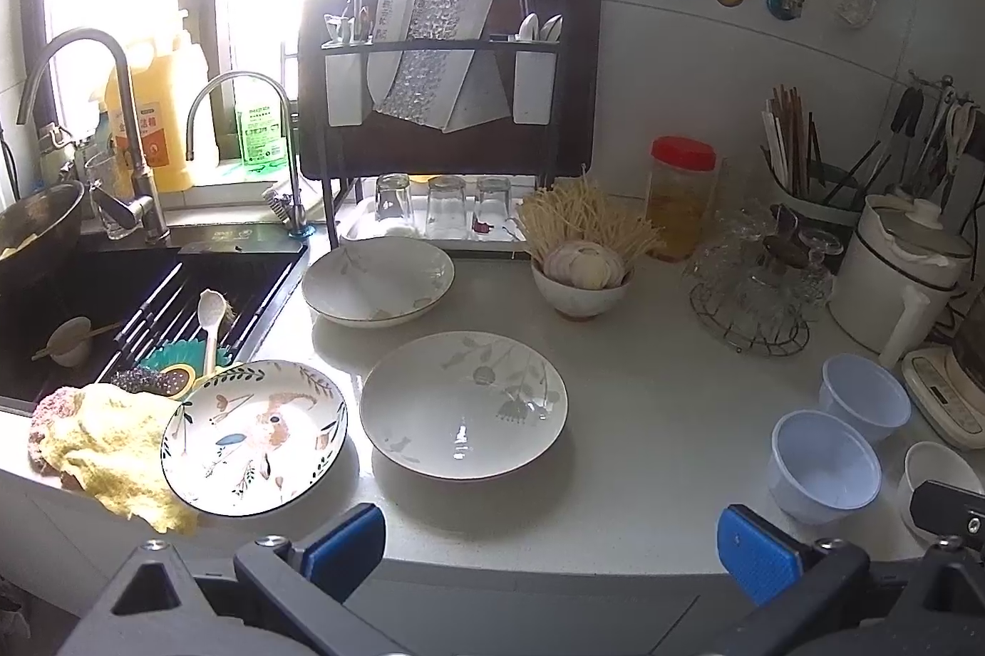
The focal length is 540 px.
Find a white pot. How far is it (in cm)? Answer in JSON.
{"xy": [904, 260], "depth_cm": 56.4}
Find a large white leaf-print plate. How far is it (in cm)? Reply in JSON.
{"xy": [463, 404], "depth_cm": 50.6}
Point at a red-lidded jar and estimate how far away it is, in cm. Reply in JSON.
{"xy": [683, 196], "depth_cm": 70.7}
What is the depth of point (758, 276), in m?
0.572
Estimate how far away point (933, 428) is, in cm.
55.5
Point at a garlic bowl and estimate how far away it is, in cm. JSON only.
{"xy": [583, 281], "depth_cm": 56.6}
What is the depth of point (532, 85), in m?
0.558
